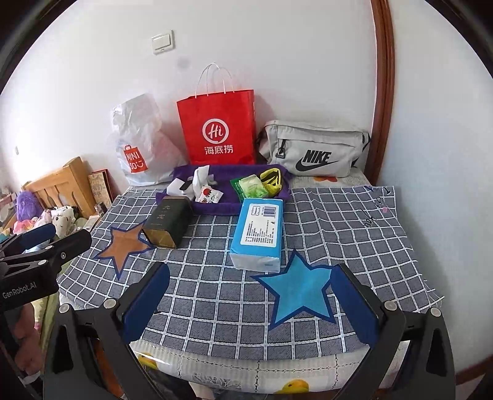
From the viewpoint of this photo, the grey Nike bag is 550 millimetres away.
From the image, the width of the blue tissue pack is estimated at 89 millimetres.
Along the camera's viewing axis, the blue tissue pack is 332 millimetres out.
